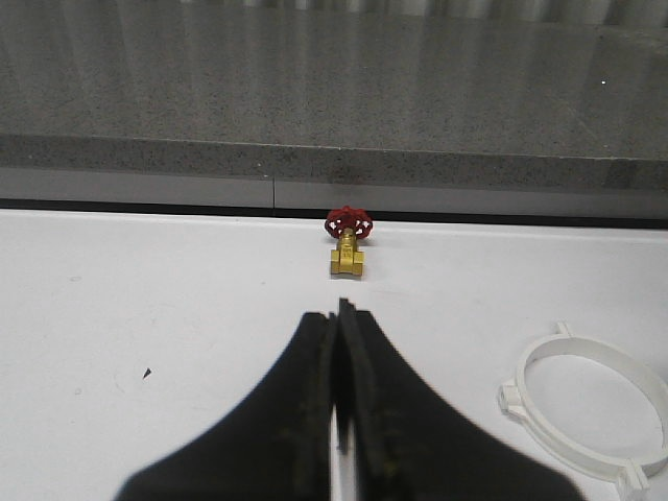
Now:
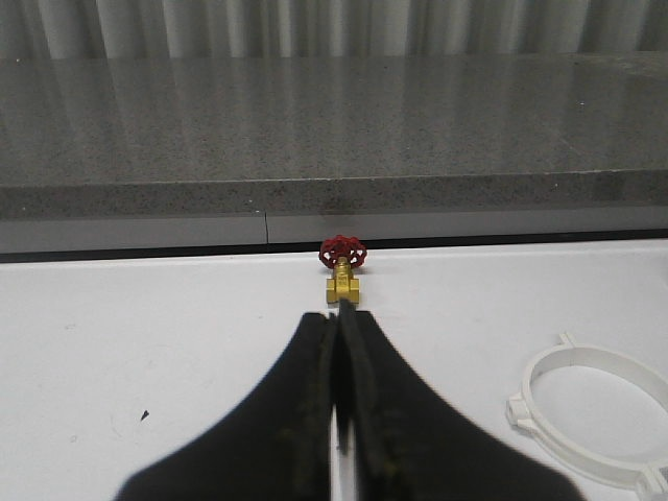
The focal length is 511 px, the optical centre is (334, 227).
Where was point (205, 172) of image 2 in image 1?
[214, 132]
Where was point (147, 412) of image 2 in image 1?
[150, 370]
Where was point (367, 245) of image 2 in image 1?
[374, 217]
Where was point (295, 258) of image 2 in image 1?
[301, 224]
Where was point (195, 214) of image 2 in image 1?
[203, 174]
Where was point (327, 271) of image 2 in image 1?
[331, 241]
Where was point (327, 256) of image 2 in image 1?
[332, 225]
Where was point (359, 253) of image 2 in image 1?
[365, 225]
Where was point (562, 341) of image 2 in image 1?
[559, 330]
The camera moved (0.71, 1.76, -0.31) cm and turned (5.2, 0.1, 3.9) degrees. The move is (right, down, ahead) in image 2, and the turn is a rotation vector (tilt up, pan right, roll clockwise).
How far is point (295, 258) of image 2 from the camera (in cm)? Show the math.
In image 1: (301, 224)
Lens distortion: small
Corrected for the turn = (301, 224) rotated by (-5.2, -0.1, -3.9) degrees = (301, 273)
Shift in y = 273 - 258 = 15 px
Pixels from centre = 273 - 227 = 46 px
Depth = (focal length * move down - pixels from centre * move ahead) / shift = (511 * 1.76 - 46 * (-0.31)) / 15 = (899.36 - (-14.26)) / 15 = 913.62 / 15 = 60.9 cm
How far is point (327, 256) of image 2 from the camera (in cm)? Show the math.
In image 1: (332, 225)
Lens distortion: small
Corrected for the turn = (332, 225) rotated by (-5.2, -0.1, -3.9) degrees = (333, 272)
Shift in y = 272 - 256 = 16 px
Pixels from centre = 272 - 227 = 45 px
Depth = (focal length * move down - pixels from centre * move ahead) / shift = (511 * 1.76 - 45 * (-0.31)) / 16 = (899.36 - (-13.95)) / 16 = 913.31 / 16 = 57.1 cm
